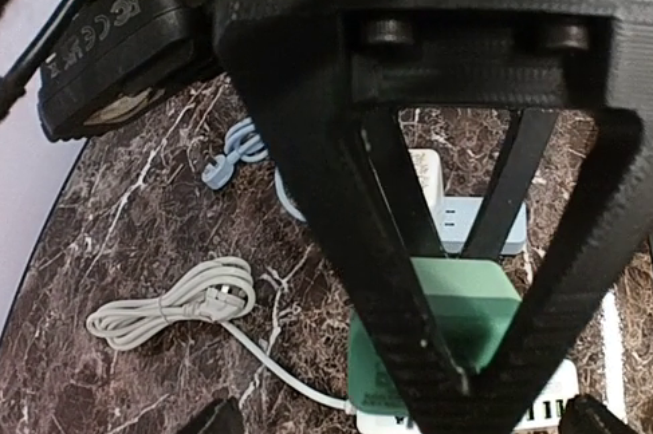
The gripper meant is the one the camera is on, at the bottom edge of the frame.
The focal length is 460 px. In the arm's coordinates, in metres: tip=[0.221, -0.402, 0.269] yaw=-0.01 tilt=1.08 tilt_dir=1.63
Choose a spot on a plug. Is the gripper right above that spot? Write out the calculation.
Plug: pixel (483, 315)
Going straight down, the gripper lands at: (407, 425)
Error right in the image ~ 0.018 m
Error up in the image ~ 0.021 m
Image right, in the arm's axes = (cos(yaw), sin(yaw)) = (cos(-0.01), sin(-0.01)) = (1.000, -0.010)
Image up, in the arm's axes = (-sin(yaw), cos(yaw)) = (0.010, 1.000)
Move = error right * image right + error up * image up = 0.018 * (1.000, -0.010) + 0.021 * (0.010, 1.000) = (0.018, 0.021) m
New position = tip + move = (0.221, -0.402) + (0.018, 0.021) = (0.239, -0.381) m
Distance to move = sqrt(0.018**2 + 0.021**2) = 0.028 m
Lined up (within 0.02 m)? 0.028 >= 0.02, so no
